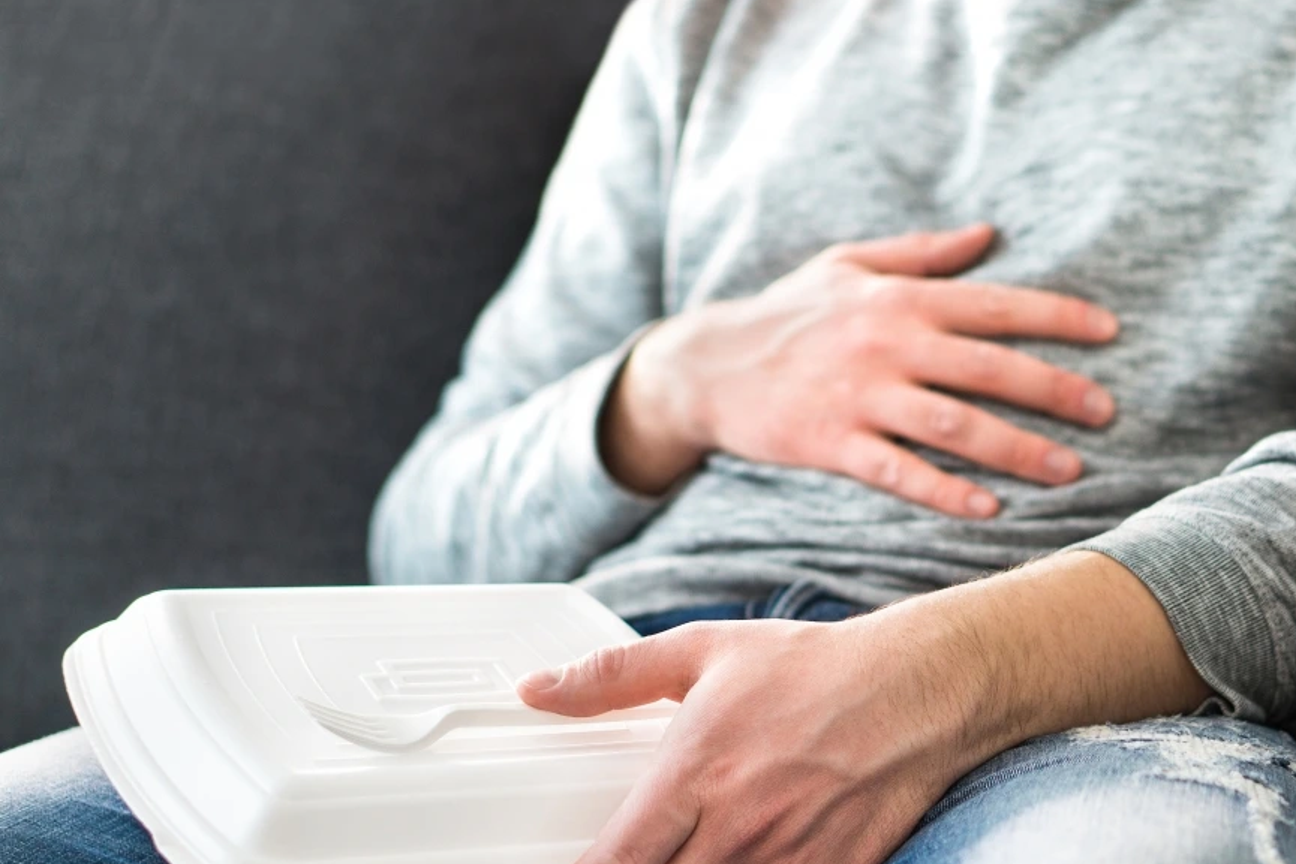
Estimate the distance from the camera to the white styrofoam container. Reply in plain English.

The camera sees the white styrofoam container at a depth of 69.2 centimetres.

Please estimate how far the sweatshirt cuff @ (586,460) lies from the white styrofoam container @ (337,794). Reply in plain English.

Going straight from the sweatshirt cuff @ (586,460) to the white styrofoam container @ (337,794) covers 40.3 centimetres.

